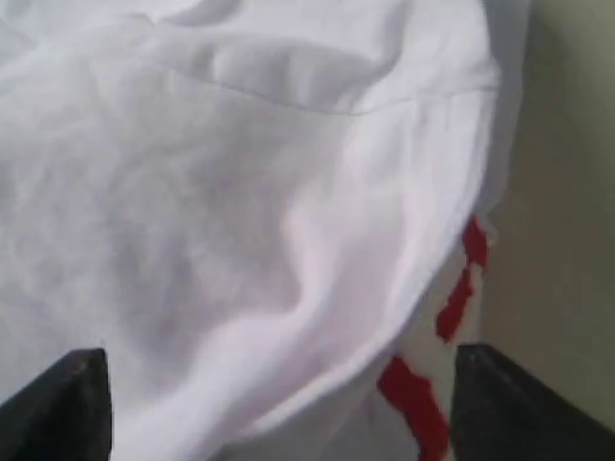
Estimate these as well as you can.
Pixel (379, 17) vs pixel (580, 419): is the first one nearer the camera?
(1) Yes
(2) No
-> 2
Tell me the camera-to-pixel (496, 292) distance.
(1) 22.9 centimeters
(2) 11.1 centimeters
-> 1
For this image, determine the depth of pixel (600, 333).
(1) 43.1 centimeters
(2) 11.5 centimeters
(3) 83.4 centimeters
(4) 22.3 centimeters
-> 4
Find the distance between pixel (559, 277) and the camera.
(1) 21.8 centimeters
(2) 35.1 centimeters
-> 1
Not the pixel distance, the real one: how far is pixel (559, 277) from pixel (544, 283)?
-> 0.6 centimeters
